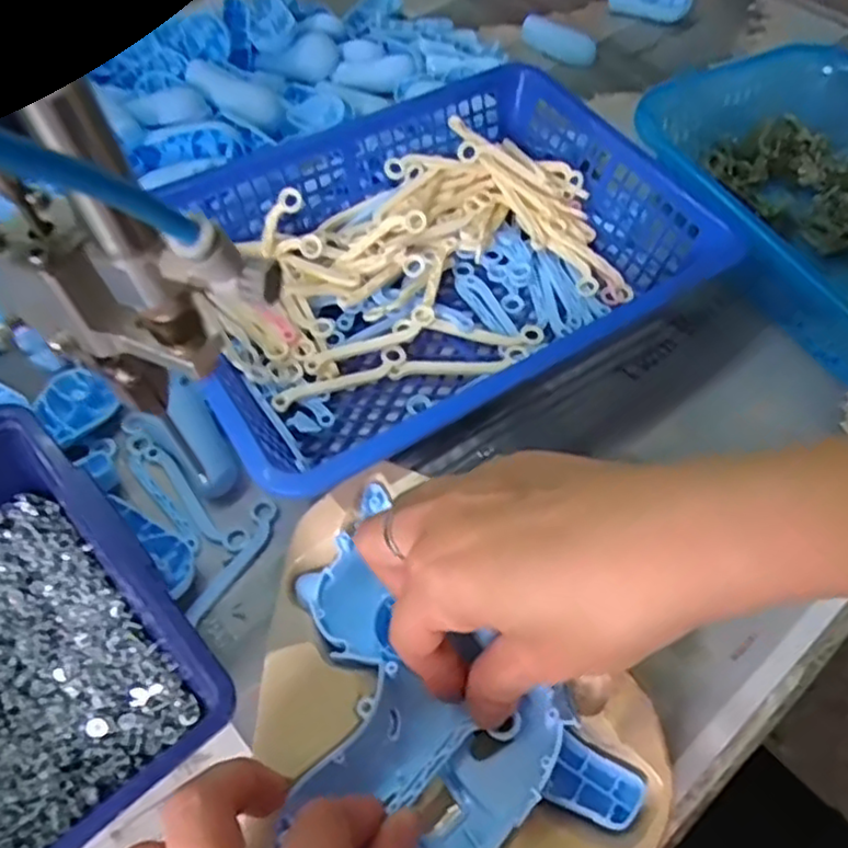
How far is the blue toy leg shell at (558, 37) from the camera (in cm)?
59.2
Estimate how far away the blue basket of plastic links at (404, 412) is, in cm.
41.8
